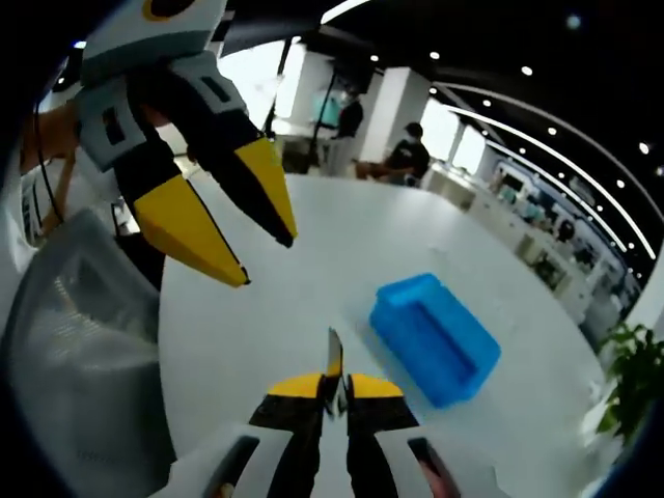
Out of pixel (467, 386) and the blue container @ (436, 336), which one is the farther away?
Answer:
The blue container @ (436, 336) lies farther out.
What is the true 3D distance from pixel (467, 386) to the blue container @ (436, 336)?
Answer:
Looks like 9.3 cm.
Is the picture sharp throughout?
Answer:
No, it is somewhat blurry, especially in the background, with strong fisheye distortion.
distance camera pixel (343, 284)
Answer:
The depth is 33.4 cm.
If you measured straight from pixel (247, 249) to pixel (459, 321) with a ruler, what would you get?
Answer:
Around 34.9 cm.
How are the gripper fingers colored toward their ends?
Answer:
Black with yellow sections
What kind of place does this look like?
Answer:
A large indoor office or lab
